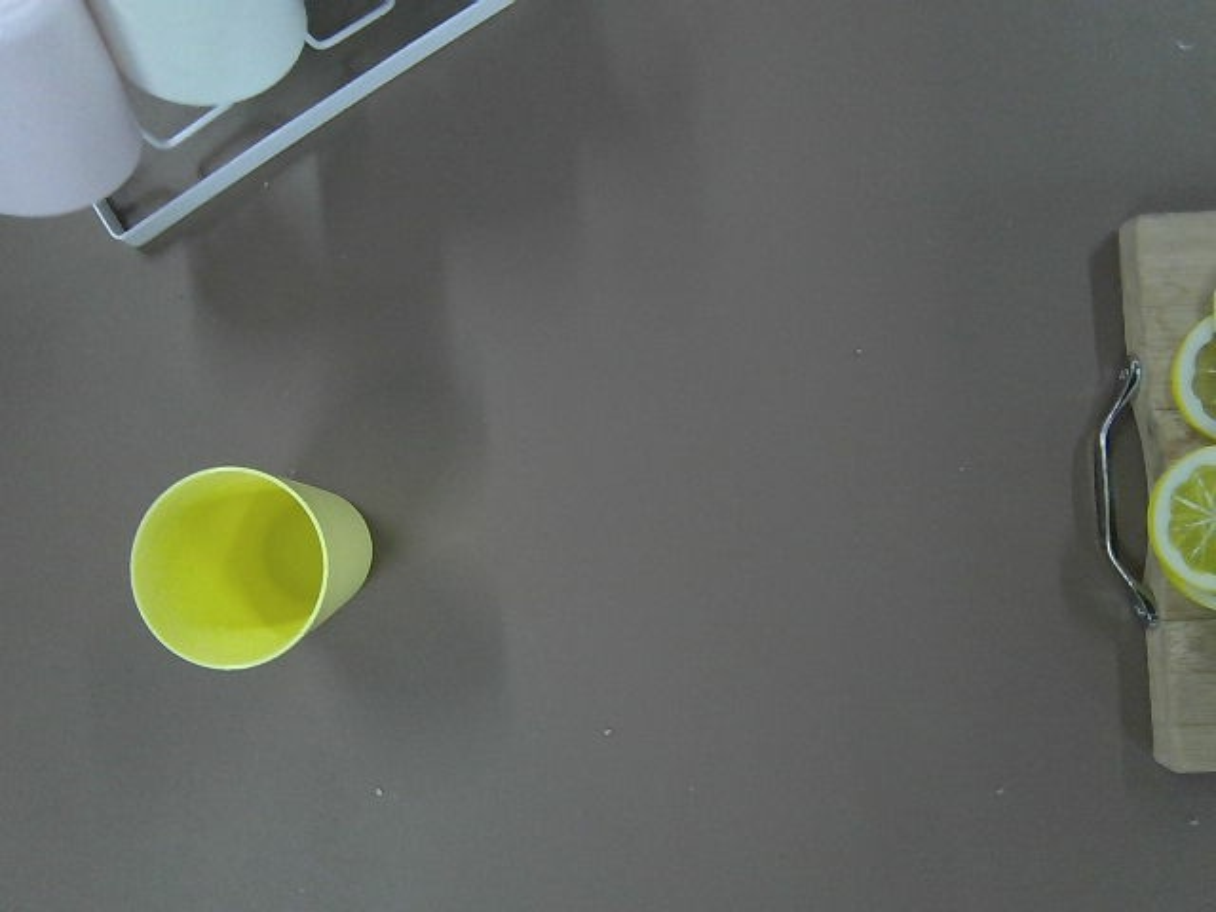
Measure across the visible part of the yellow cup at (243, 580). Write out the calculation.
Physical span ≈ 8.4 cm
Edges: (219, 668), (273, 478)
Span in the image = √((273 − 219)² + (668 − 478)²) = 198 px
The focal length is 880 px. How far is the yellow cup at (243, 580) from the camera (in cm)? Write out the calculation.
Distance = focal length × physical span ÷ span in the image = 880 × 8.4 ÷ 198 = 37.3 cm
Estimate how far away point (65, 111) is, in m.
0.306
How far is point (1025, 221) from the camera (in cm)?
39.3
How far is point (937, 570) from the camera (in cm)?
39.1
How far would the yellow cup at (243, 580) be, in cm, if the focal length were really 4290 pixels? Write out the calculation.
Distance = focal length × physical span ÷ span in the image = 4290 × 8.4 ÷ 198 = 182.0 cm
